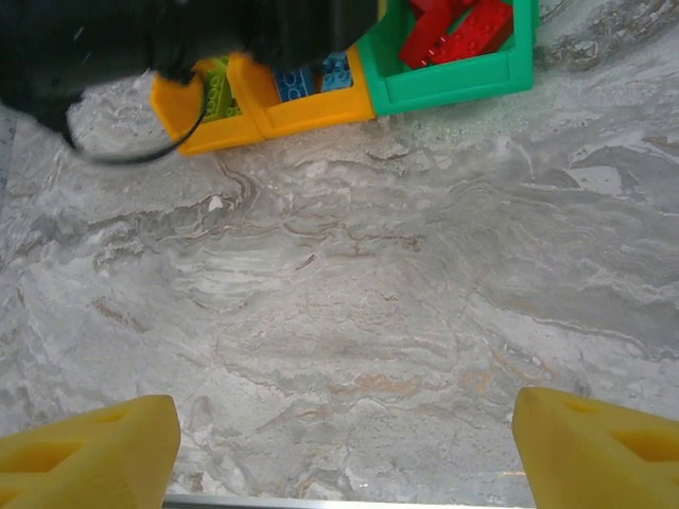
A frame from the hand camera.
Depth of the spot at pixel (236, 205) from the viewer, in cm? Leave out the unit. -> 44.4
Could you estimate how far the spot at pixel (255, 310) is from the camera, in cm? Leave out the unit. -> 39.9
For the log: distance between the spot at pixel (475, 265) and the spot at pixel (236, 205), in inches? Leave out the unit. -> 10.3
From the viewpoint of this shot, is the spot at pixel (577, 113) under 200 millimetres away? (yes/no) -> No.
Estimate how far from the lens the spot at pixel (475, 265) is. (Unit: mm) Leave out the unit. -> 306
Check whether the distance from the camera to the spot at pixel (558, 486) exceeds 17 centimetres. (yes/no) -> No.
